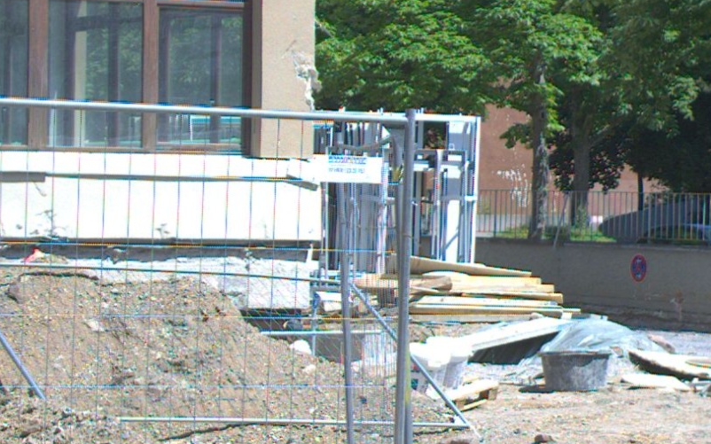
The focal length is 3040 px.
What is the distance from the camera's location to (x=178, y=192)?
108ft

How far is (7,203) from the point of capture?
31.8 m

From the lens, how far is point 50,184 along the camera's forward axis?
105ft

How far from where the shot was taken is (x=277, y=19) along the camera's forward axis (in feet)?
110

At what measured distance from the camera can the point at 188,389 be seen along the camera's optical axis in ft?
67.6

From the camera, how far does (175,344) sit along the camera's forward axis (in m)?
21.2

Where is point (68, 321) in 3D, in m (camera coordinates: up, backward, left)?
(-0.68, -20.90, 1.97)

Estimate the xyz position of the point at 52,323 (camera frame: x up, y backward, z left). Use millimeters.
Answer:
(-686, -20857, 2071)

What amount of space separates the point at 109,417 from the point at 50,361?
5.79 ft

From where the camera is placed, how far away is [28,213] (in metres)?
31.9

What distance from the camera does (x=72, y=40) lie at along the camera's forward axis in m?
32.5

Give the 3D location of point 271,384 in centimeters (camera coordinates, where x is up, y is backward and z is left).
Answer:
(-111, -2093, 58)

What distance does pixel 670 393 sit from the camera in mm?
26933
